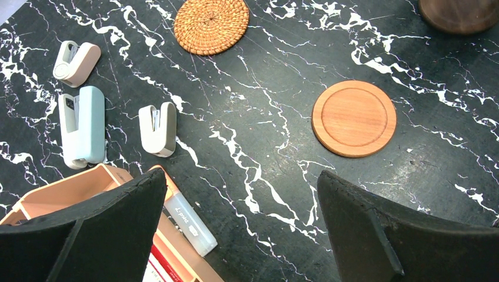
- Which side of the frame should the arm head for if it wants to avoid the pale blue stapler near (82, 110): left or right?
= right
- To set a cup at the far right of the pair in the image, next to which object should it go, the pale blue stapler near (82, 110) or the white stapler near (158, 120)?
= the white stapler
